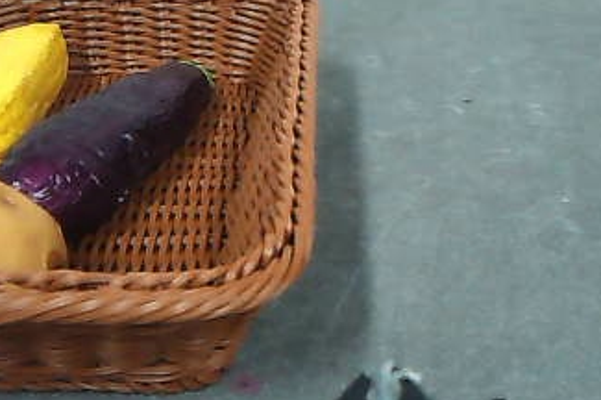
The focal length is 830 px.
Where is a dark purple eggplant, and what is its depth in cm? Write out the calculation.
Pixel: (84, 158)
Edges: (78, 102), (151, 173)
Span in the image = √((151 - 78)² + (173 - 102)²) = 102 px
Physical span ≈ 4.1 cm
Distance from the camera = focal length · physical span / span in the image = 830 · 4.1 / 102 = 33.4 cm
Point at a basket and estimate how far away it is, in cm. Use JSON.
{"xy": [152, 306], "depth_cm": 23.0}
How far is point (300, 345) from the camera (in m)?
0.308
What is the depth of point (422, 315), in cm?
32.8
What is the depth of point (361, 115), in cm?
46.5
